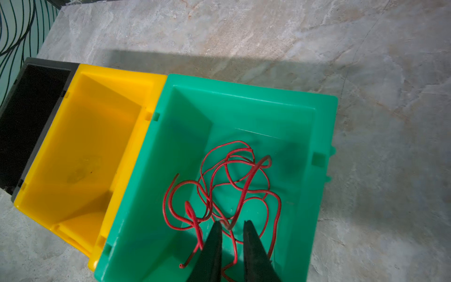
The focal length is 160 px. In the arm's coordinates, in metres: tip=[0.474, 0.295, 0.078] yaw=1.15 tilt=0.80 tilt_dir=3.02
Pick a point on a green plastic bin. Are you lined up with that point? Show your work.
Green plastic bin: at (209, 113)
Going straight down, the gripper lands at: (249, 213)
Error right in the picture ≈ -0.030 m
Error up in the picture ≈ 0.087 m
Picture right, in the arm's axes = (cos(yaw), sin(yaw)) = (cos(1.15), sin(1.15)) = (0.408, 0.913)
Picture up, in the arm's axes = (-sin(yaw), cos(yaw)) = (-0.913, 0.408)
Move = error right * picture right + error up * picture up = -0.030 * (0.408, 0.913) + 0.087 * (-0.913, 0.408) = (-0.092, 0.008) m
Target = tip + move = (0.474, 0.295) + (-0.092, 0.008) = (0.382, 0.303) m
Distance to move = sqrt((-0.092)^2 + 0.008^2) = 0.092 m
Lined up (within 0.02 m)? 0.092 >= 0.02, so no
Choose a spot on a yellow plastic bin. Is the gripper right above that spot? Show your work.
Yellow plastic bin: at (75, 181)
Going straight down, the gripper lands at: (249, 213)
Error right in the picture ≈ -0.185 m
Error up in the picture ≈ 0.029 m
Picture right, in the arm's axes = (cos(yaw), sin(yaw)) = (cos(1.15), sin(1.15)) = (0.408, 0.913)
Picture up, in the arm's axes = (-sin(yaw), cos(yaw)) = (-0.913, 0.408)
Move = error right * picture right + error up * picture up = -0.185 * (0.408, 0.913) + 0.029 * (-0.913, 0.408) = (-0.102, -0.157) m
Target = tip + move = (0.474, 0.295) + (-0.102, -0.157) = (0.372, 0.138) m
Distance to move = sqrt((-0.102)^2 + (-0.157)^2) = 0.187 m
Lined up (within 0.02 m)? 0.187 >= 0.02, so no
